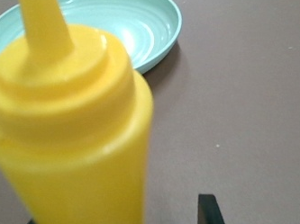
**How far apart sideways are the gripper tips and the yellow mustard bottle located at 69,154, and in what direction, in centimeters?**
left by 1.0 cm

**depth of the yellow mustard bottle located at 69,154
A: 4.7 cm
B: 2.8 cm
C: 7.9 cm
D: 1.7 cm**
C

